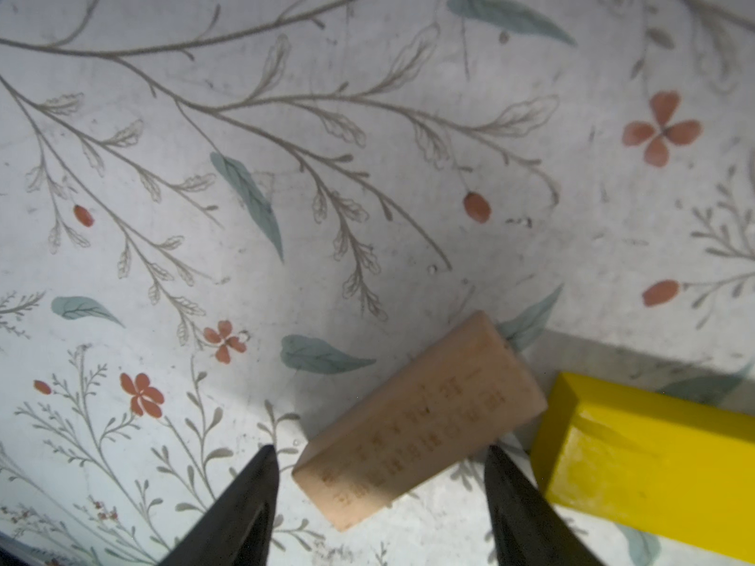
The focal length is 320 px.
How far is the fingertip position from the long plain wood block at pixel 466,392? 1.4 inches
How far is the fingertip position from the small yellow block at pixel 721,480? 3.2 inches
